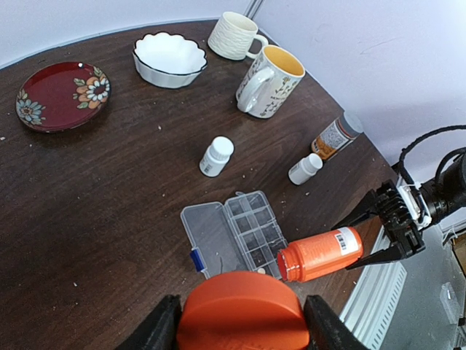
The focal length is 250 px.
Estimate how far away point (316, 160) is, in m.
0.386
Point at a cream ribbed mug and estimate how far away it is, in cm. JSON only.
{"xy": [233, 34], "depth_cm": 47.0}
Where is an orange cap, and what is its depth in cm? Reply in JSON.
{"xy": [242, 313], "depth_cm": 7.5}
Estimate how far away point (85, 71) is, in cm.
33.4
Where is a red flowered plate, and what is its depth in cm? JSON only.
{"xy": [64, 95], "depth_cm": 30.3}
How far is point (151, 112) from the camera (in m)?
0.366
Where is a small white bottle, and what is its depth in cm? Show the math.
Pixel: (217, 157)
Opposite edges: (205, 151), (227, 162)
Apparent size = √((227 − 205)² + (162 − 151)²) = 25 px
Physical size ≈ 3.3 cm
Distance from the camera = focal length × physical size / apparent size = 250 × 3.3 / 25 = 33.0 cm
